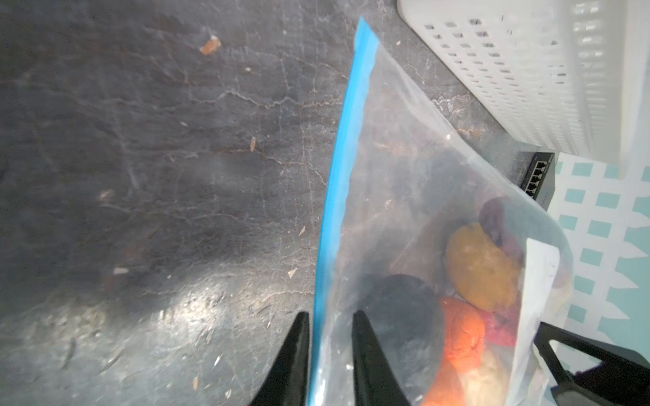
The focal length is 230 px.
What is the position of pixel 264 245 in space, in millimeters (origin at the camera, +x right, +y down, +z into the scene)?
(-34, 25, 122)

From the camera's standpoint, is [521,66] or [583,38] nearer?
[583,38]

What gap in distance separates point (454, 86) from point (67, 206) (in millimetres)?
257

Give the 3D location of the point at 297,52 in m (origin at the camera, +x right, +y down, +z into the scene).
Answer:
(-0.016, -0.067, 0.114)

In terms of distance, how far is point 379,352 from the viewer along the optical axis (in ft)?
0.235

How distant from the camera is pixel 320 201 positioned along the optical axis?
0.139 m

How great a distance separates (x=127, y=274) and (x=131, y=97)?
0.206 feet

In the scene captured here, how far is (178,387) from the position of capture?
0.354ft

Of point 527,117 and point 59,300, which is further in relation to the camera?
point 527,117

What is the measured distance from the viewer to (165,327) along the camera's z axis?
100mm

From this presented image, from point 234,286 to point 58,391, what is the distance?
0.064 m

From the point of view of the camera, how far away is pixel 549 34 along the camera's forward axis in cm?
10.3

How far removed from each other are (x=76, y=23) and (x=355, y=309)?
0.602 feet

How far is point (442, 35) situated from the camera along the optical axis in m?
0.145

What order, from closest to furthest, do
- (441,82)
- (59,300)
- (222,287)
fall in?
(59,300) → (222,287) → (441,82)

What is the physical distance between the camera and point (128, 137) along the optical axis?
0.082 metres

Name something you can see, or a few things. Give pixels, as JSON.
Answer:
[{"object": "blue zipper", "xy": [338, 183]}]

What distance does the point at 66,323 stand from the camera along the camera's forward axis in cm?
8.1
